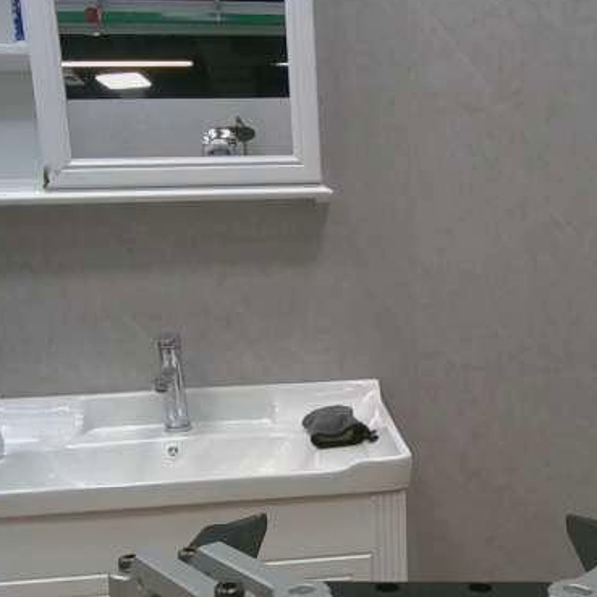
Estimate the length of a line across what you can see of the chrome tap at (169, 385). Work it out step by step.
Physical size ≈ 19.1 cm
Edge pixels: (164, 334), (175, 430)
Size in the image = √((175 - 164)² + (430 - 334)²) = 97 px
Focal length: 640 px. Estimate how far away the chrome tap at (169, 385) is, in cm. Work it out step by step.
Depth = focal length × physical size / size in the image = 640 × 19.1 / 97 = 126.0 cm
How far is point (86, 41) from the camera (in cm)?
107.9
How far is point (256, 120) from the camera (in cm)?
115.4
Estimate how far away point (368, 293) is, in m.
1.314
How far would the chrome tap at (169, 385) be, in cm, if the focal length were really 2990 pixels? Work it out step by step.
Depth = focal length × physical size / size in the image = 2990 × 19.1 / 97 = 588.8 cm
